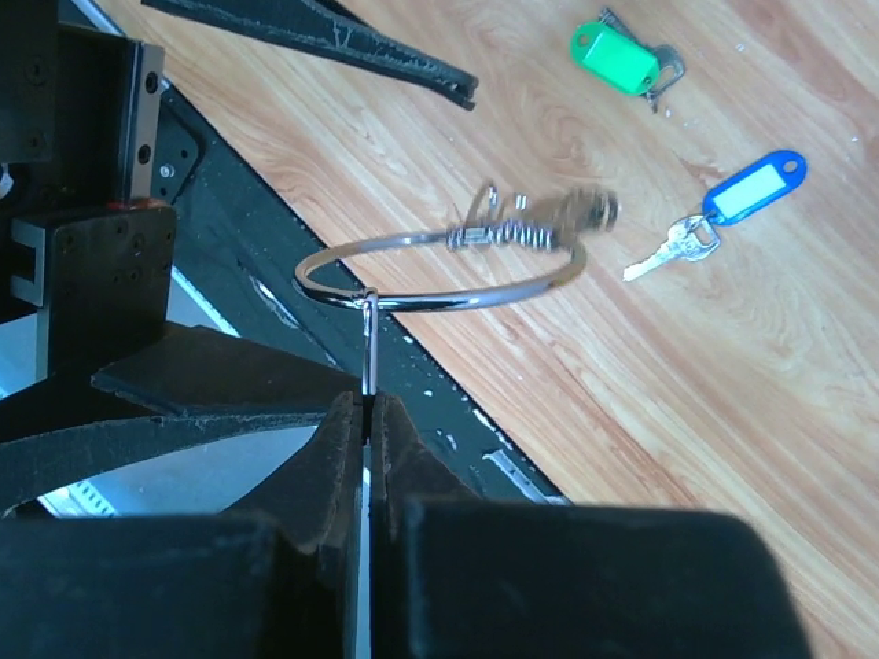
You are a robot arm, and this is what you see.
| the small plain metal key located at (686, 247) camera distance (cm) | 33 |
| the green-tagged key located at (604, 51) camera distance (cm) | 30 |
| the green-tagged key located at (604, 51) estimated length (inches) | 2 |
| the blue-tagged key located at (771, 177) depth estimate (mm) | 295 |
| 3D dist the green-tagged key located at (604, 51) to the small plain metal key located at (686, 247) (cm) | 12 |
